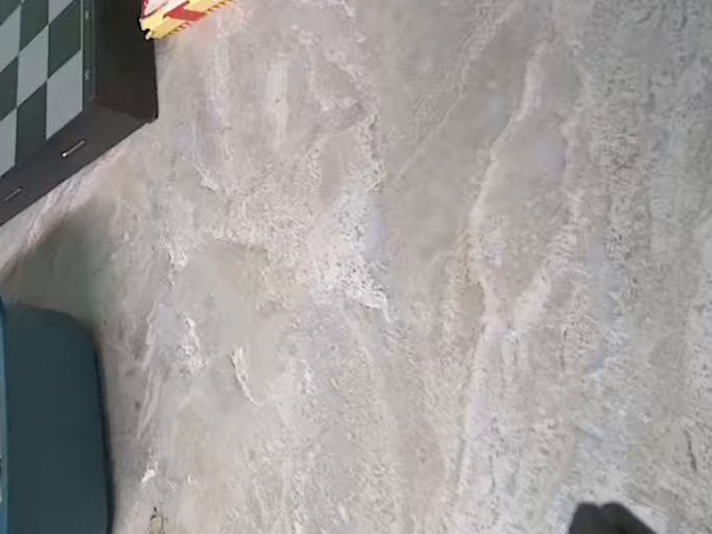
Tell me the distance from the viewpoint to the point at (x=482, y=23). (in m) It's about 0.257 meters away.
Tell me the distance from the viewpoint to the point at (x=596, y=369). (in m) It's about 0.225 meters away.
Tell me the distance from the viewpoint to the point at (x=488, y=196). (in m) It's about 0.251 meters away.
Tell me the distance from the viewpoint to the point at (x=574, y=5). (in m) It's about 0.237 meters away.
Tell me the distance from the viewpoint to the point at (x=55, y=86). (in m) It's about 0.376 meters away.
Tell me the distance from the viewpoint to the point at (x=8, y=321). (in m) It's about 0.341 meters away.
